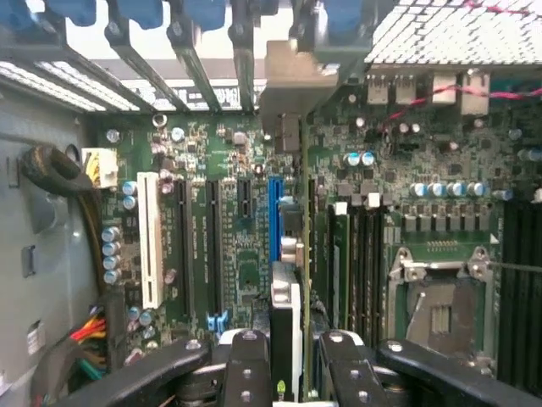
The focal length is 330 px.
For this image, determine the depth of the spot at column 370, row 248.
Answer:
Depth: 227 millimetres.
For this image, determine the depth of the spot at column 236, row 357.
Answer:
Depth: 93 millimetres.
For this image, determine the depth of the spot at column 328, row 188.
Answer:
Depth: 225 millimetres.
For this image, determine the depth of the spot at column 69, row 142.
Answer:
Depth: 196 millimetres.
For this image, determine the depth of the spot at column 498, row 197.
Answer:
Depth: 227 millimetres.
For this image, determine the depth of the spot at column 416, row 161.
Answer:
Depth: 226 millimetres.
